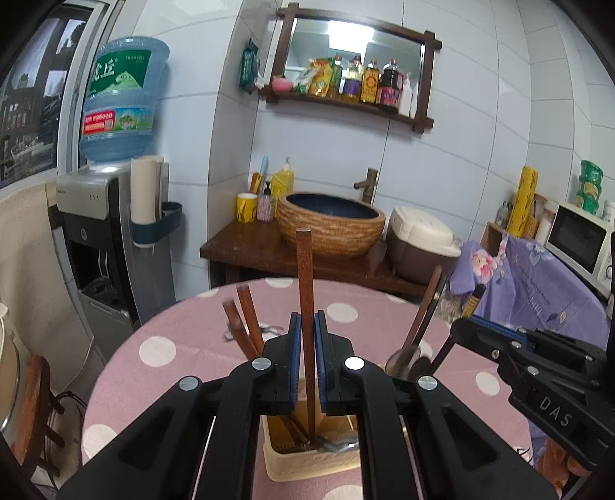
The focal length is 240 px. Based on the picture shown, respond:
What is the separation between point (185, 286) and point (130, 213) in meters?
0.41

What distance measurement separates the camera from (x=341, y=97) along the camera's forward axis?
78.6cm

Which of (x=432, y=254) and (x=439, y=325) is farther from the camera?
(x=432, y=254)

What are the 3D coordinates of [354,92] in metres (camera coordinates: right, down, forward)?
(0.186, -0.666, 0.766)

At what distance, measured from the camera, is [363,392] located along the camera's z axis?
64 millimetres

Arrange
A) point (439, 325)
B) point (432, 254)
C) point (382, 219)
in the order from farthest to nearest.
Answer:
1. point (382, 219)
2. point (432, 254)
3. point (439, 325)

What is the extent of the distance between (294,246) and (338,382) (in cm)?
71.4

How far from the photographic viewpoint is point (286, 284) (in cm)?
58.2

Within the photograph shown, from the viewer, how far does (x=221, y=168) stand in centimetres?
73.0

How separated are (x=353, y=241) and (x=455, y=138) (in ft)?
2.62

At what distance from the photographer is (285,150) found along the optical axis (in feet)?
3.19

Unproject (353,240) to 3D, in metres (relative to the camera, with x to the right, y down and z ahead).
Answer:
(0.136, -0.051, 0.693)

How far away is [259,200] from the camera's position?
937mm

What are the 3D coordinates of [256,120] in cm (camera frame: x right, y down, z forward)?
(-23.1, -62.4, 91.9)

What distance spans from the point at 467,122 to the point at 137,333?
1.45 m

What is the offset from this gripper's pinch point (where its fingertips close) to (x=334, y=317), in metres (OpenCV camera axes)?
(0.056, 0.092, 0.363)

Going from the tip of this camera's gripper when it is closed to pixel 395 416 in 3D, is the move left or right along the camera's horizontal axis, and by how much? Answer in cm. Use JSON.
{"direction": "right", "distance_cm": 2.5}

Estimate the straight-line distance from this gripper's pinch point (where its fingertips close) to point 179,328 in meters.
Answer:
0.36

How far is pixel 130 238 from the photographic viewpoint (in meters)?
0.52

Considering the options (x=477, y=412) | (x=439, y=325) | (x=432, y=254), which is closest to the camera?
(x=477, y=412)

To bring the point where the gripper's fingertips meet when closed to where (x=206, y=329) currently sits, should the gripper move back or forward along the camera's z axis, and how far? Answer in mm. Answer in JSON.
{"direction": "forward", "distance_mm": 265}

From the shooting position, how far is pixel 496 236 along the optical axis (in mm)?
950

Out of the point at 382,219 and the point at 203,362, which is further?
the point at 382,219

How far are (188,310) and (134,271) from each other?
322 mm

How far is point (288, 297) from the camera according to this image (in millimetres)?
533

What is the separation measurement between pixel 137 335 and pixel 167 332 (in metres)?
0.06

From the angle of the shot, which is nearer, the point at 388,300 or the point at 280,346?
the point at 280,346
